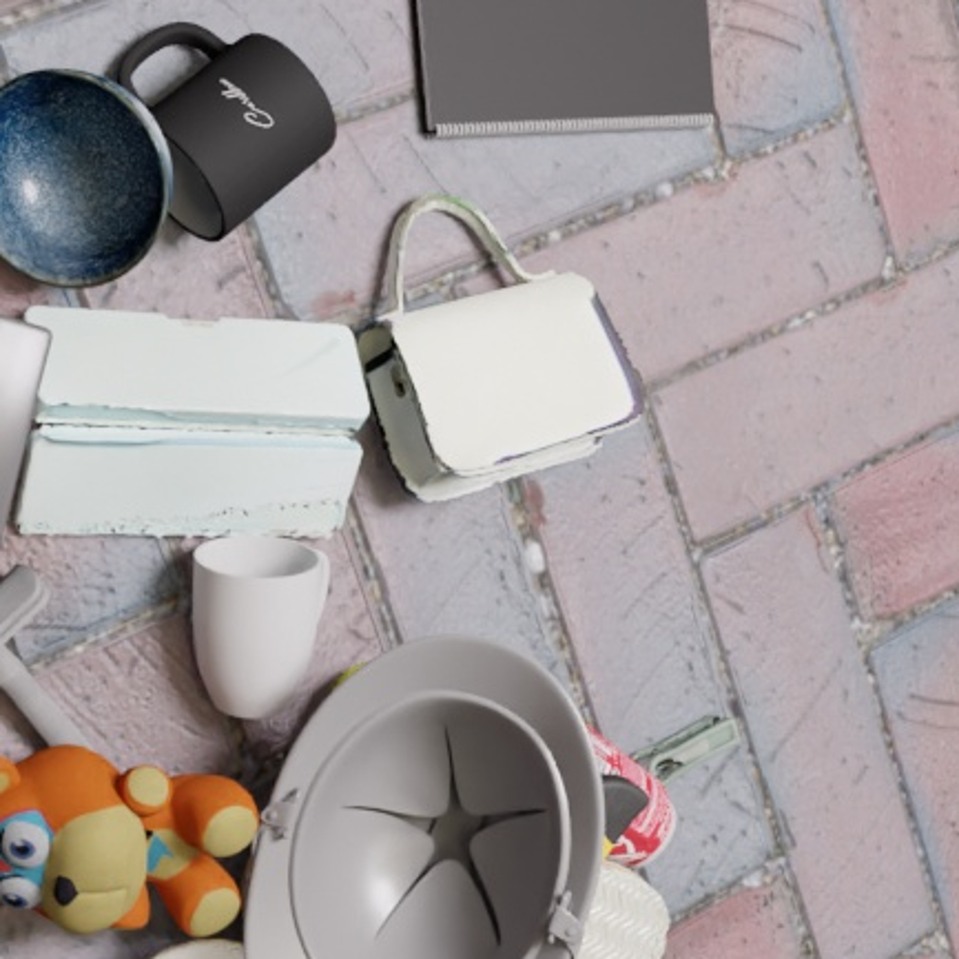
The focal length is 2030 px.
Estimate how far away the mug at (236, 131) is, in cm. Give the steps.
Endpoints: (165, 25), (247, 220)
True size ≈ 11.6 cm
Apparent size = √((247 − 165)² + (220 − 25)²) = 212 px
Depth = focal length × true size / apparent size = 2030 × 11.6 / 212 = 111.1 cm
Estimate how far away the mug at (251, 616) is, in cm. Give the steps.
Endpoints: (259, 535), (259, 719)
True size ≈ 10.5 cm
Apparent size = 719 − 535 = 184 px
Depth = focal length × true size / apparent size = 2030 × 10.5 / 184 = 115.8 cm
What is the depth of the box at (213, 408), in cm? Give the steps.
Endpoints: (32, 428), (362, 448)
True size ≈ 18.5 cm
Apparent size = √((362 − 32)² + (448 − 428)²) = 331 px
Depth = focal length × true size / apparent size = 2030 × 18.5 / 331 = 113.5 cm
